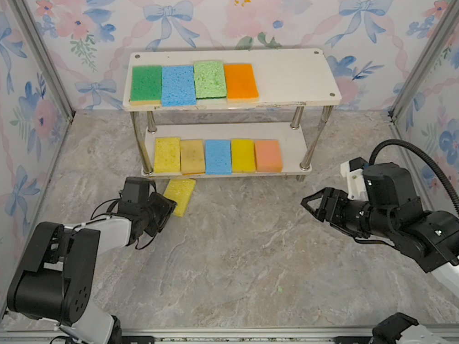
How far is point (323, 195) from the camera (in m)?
0.65
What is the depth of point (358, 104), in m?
1.25
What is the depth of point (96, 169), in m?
1.08
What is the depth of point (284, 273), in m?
0.88
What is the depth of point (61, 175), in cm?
106.5
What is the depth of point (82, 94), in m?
1.21
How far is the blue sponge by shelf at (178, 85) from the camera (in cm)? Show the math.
Edges: (162, 86), (195, 84)
Actual size ≈ 7.7 cm
Size in pixels = √((195 − 162)² + (86 − 84)²) = 33 px
Focal length ≈ 340 px
Distance from the camera = focal length × actual size ÷ size in pixels = 340 × 7.7 ÷ 33 = 79.3 cm
